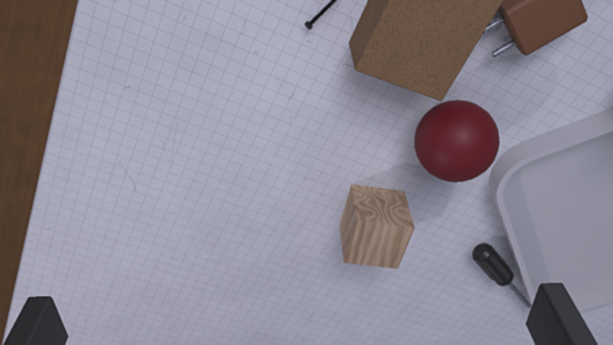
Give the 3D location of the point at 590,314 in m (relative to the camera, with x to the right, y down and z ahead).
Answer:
(0.284, 0.142, 0.523)

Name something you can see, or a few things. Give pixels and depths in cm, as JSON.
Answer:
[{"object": "ball", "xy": [456, 141], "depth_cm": 33.4}, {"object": "bolt", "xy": [319, 14], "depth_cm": 33.1}, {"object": "block", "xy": [375, 226], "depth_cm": 38.5}, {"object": "screwdriver", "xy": [496, 268], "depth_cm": 45.3}, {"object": "charger", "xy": [536, 22], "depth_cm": 32.0}, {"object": "box", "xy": [419, 41], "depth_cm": 30.1}]

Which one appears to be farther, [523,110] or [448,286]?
[448,286]

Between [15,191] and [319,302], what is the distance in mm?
1392

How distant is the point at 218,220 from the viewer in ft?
1.430

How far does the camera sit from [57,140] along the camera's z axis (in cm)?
38.5

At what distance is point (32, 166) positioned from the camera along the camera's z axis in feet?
4.988

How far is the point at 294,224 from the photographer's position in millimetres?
441

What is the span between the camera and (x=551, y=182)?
16.44 inches

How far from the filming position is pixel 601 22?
0.343 metres

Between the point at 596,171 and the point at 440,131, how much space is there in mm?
161

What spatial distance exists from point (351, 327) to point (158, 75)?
0.313 meters

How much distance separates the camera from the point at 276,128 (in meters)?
0.385

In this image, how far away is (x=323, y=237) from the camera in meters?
0.450

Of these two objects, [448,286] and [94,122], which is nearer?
[94,122]

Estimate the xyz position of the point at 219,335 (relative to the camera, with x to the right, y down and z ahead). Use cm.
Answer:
(-8.7, 16.4, 52.6)

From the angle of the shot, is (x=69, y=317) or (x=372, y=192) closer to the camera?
(x=372, y=192)

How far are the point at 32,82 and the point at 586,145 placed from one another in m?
1.358
